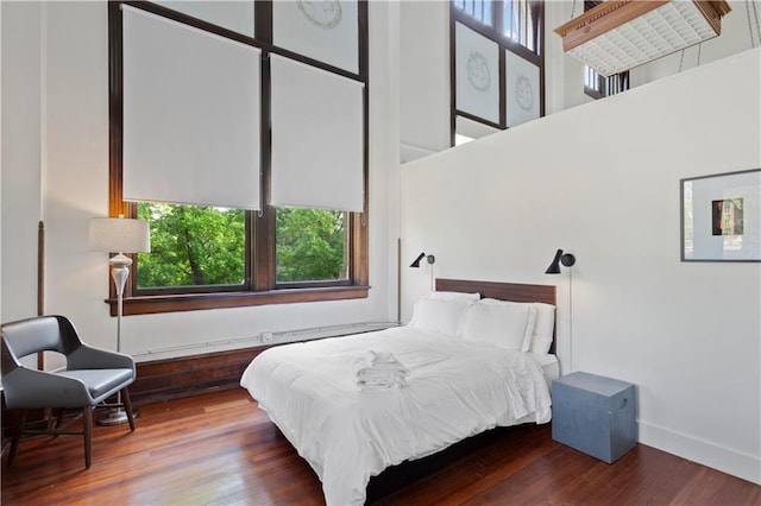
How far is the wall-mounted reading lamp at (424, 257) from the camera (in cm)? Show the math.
Endpoints: (409, 265), (435, 261)
Actual span ≈ 30.8 cm
Span in pixels = √((435 - 409)² + (265 - 261)²) = 26 px
Focal length ≈ 380 px
Distance from the camera = focal length × actual span / span in pixels = 380 × 30.8 / 26 = 450.2 cm
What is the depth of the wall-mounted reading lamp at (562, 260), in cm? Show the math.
Endpoints: (561, 249), (547, 274)
Actual span ≈ 22.3 cm
Span in pixels = √((561 - 547)² + (274 - 249)²) = 29 px
Distance from the camera = focal length × actual span / span in pixels = 380 × 22.3 / 29 = 292.2 cm
